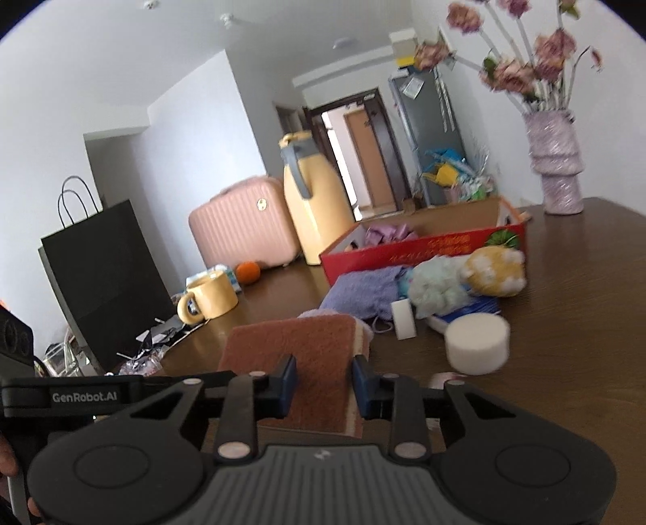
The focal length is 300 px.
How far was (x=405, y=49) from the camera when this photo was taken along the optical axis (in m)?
2.663

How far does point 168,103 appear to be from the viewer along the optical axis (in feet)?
8.745

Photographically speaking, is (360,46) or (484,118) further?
(360,46)

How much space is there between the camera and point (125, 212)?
0.577m

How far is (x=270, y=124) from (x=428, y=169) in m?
1.817

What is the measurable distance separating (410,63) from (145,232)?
391.4 cm

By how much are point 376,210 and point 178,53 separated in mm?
3916

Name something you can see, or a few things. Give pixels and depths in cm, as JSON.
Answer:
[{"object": "red box", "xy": [424, 250], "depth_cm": 41.0}]

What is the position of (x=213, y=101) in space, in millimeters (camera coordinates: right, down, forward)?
(-1177, -2007, 2553)

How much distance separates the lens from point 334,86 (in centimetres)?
393.0

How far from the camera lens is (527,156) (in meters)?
1.064

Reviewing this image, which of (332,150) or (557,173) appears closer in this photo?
(557,173)

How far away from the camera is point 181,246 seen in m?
3.468

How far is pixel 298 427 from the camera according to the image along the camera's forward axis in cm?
12.6

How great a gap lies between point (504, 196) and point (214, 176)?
2767 mm

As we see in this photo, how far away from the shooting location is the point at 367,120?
4.418 meters

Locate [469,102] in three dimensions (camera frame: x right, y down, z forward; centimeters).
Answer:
(107.9, -140.9, 171.9)

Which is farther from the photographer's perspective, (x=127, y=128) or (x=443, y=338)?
(x=127, y=128)
